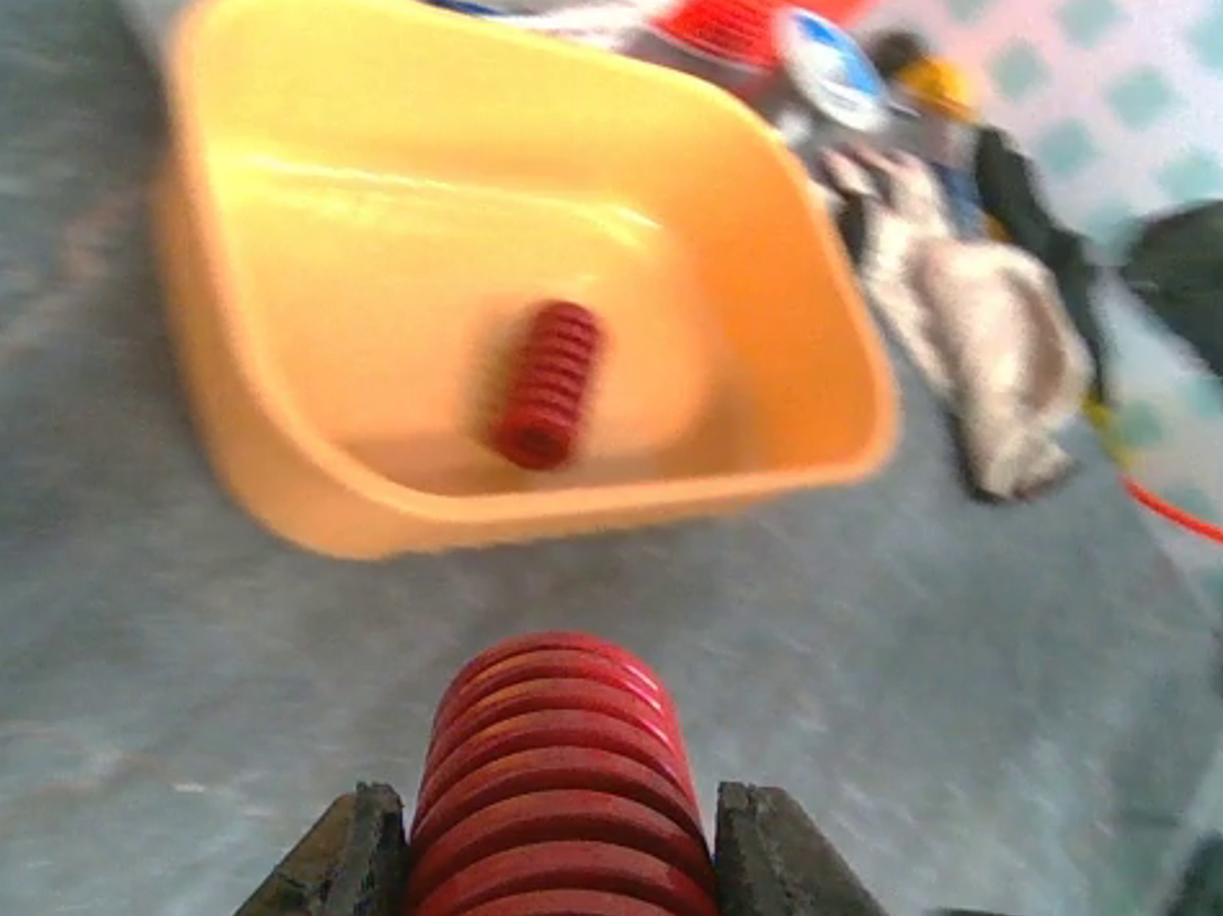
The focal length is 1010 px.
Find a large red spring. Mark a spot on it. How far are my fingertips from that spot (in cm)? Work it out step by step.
Where the fingertips would meet: pixel (583, 888), depth ≈ 9.5 cm
Large red spring: pixel (540, 421), depth ≈ 32.5 cm
Forward = object depth - fingertip depth = 32.5 - 9.5 = 23.0 cm
Right of the fingertips ≈ -1.2 cm
Down from the fingertips ≈ -7.0 cm
Straight-line distance = √(forward² + right² + down²) = √(23.0² + (-1.2)² + (-7.0)²) = 24.1 cm
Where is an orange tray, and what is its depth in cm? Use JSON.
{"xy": [396, 174], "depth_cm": 36.0}
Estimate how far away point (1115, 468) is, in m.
0.615
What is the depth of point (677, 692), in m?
0.346
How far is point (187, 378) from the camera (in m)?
0.287
